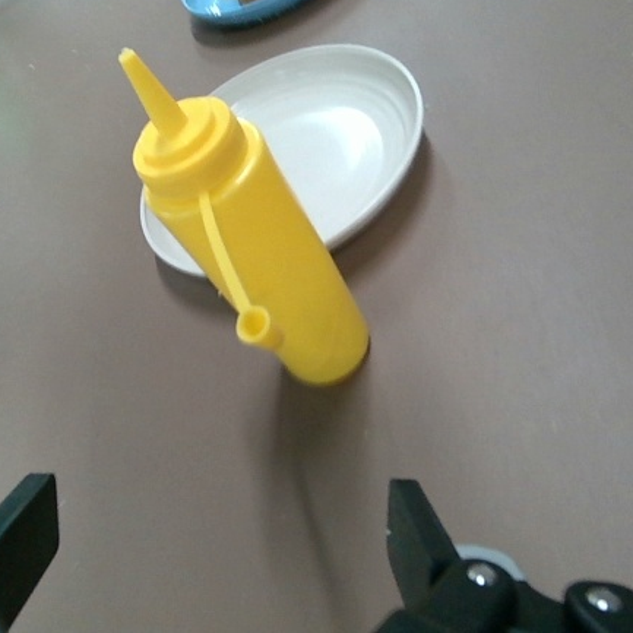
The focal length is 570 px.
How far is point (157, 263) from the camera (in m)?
0.394
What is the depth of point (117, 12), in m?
0.683
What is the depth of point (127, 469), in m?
0.308
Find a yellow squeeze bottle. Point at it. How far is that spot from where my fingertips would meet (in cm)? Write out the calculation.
Where the fingertips would meet: pixel (228, 490), depth ~ 16.4 cm
Yellow squeeze bottle: pixel (218, 190), depth ~ 18.1 cm
Forward = object depth - fingertip depth = 18.1 - 16.4 = 1.7 cm
Right of the fingertips ~ -0.4 cm
Down from the fingertips ~ -9.0 cm
Distance = sqrt(forward**2 + right**2 + down**2) = sqrt(1.7**2 + (-0.4)**2 + (-9.0)**2) = 9.2 cm
